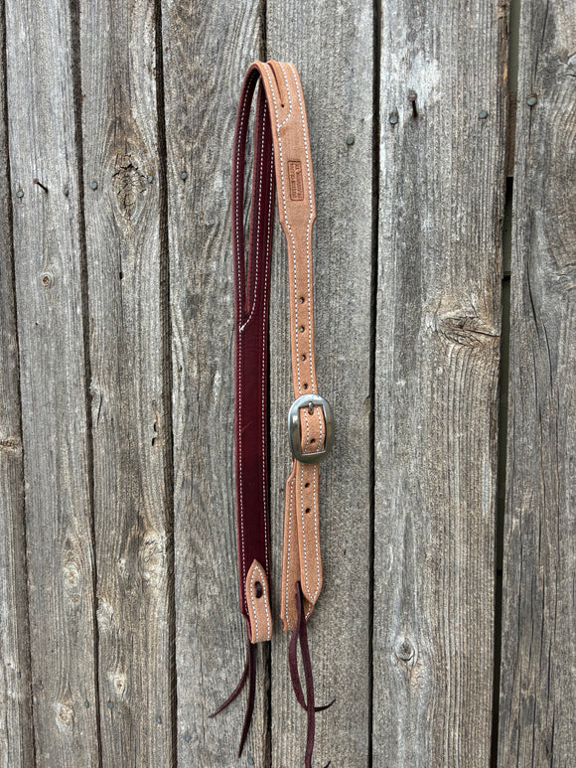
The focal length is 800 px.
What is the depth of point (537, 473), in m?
0.59
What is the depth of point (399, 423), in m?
0.63
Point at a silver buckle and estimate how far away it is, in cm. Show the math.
Location: (296, 427)
Edge pixels: (309, 394), (309, 463)
Size in pixels = 463 - 394 = 69 px
Actual size ≈ 5.3 cm
Distance from the camera = focal length · actual size / size in pixels = 800 · 5.3 / 69 = 61.4 cm
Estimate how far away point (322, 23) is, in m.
0.63
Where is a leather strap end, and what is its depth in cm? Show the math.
Location: (258, 603)
Edge pixels: (255, 560), (261, 642)
Size in pixels = √((261 - 255)² + (642 - 560)²) = 82 px
Actual size ≈ 6.8 cm
Distance from the camera = focal length · actual size / size in pixels = 800 · 6.8 / 82 = 66.3 cm
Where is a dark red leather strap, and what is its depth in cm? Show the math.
Location: (251, 344)
Edge pixels: (251, 70), (251, 638)
Size in pixels = 638 - 70 = 568 px
Actual size ≈ 46.9 cm
Distance from the camera = focal length · actual size / size in pixels = 800 · 46.9 / 568 = 66.1 cm
